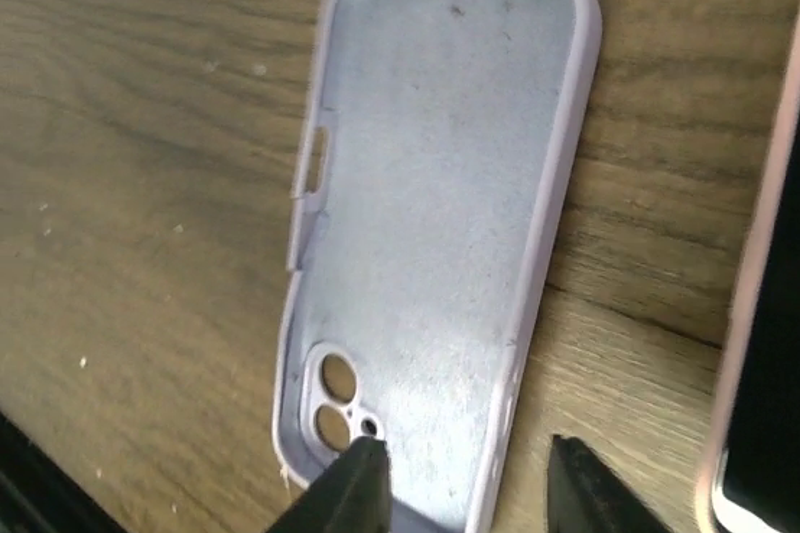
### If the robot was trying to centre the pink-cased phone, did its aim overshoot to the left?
Yes.

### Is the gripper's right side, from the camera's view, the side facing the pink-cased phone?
Yes.

